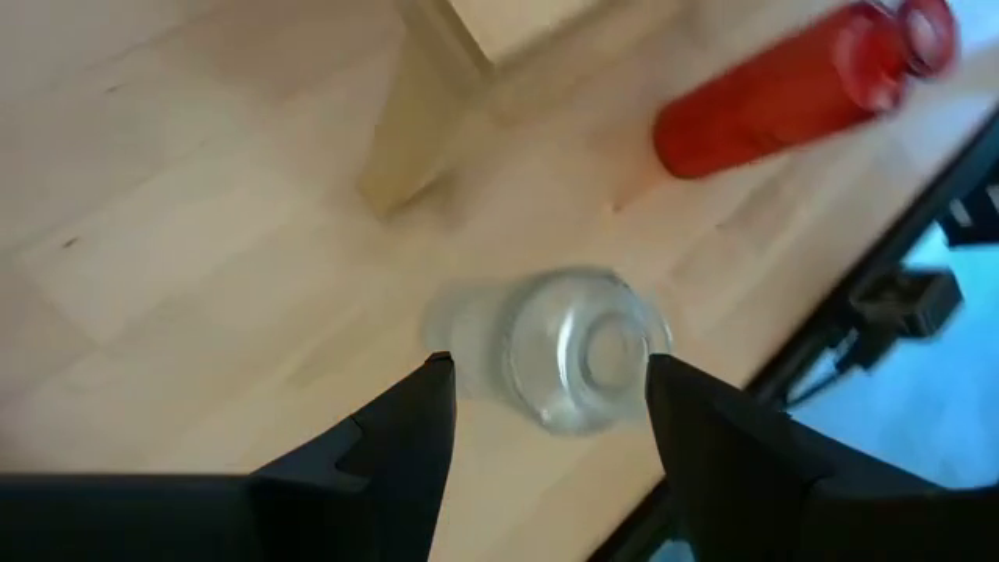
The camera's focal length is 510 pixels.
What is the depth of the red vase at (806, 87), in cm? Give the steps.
True size ≈ 4.6 cm
Opposite edges: (785, 40), (828, 135)
Size in pixels = √((828 - 785)² + (135 - 40)²) = 104 px
Depth = focal length × true size / size in pixels = 510 × 4.6 / 104 = 22.6 cm
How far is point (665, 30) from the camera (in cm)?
30.9
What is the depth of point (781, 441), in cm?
6.7
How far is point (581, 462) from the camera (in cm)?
28.1
